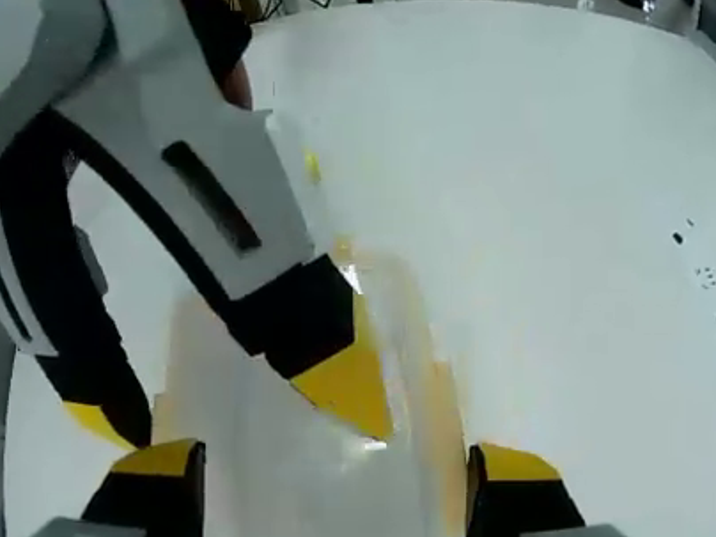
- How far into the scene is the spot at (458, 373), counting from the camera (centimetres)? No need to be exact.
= 20
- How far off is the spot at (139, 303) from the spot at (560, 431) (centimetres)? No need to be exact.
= 29
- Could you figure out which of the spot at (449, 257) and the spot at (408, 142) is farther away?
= spot at (408, 142)
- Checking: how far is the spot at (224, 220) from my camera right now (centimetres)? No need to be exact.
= 7
